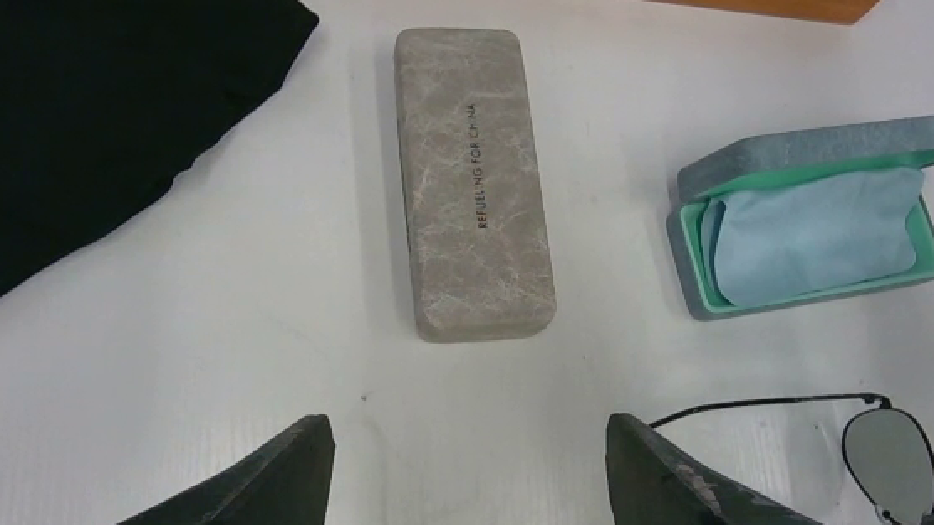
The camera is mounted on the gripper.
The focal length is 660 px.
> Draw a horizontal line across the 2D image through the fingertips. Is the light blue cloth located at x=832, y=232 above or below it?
Above
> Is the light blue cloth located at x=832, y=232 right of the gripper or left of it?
Right
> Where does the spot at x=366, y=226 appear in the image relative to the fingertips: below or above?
Above
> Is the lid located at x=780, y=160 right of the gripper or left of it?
Right
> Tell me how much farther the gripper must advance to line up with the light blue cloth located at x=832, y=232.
21.1 centimetres
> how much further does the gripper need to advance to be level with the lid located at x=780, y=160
17.1 centimetres
